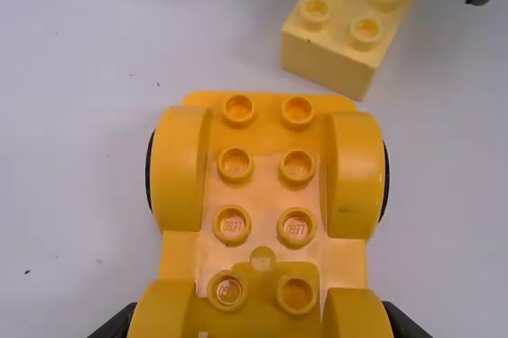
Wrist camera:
1. Give the along-axis distance from the fingertip plane to the block located at (340, 28). Answer in centimeters. Roughly is fine. Leave out the unit.
5
2. How much lateral travel brings the tool tip in line with the block located at (340, 28)? Answer in centimeters. Roughly is fine. Leave out the unit. Count left as positive.
-3
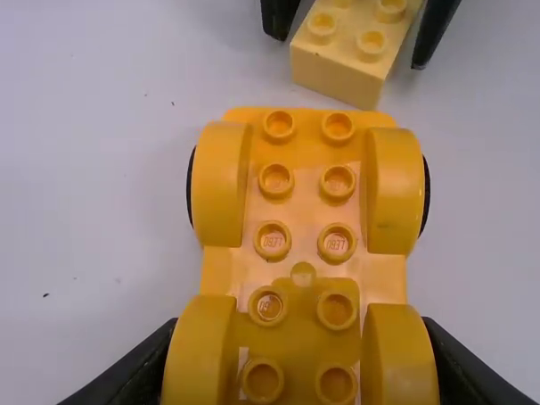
3. Give the along-axis distance from the fingertip plane to the block located at (347, 42). Answer in centimeters. Roughly is fine. Leave out the unit.
5
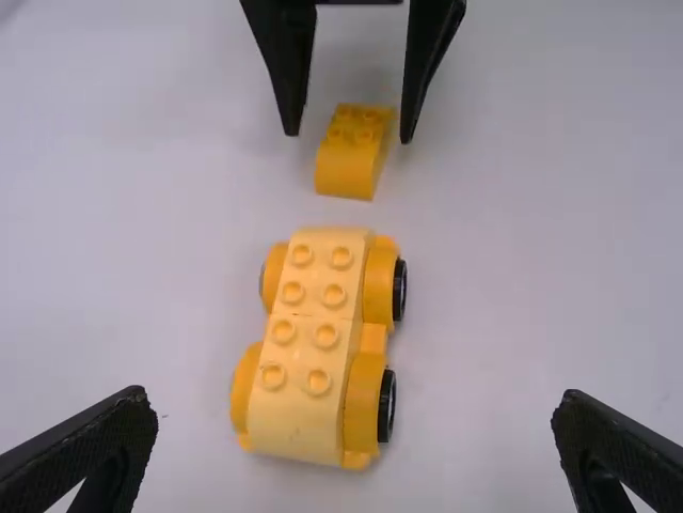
4. Give the along-axis distance from the fingertip plane to the yellow block located at (354, 149). Answer in centimeters. Roughly is fine. Leave out the unit.
15
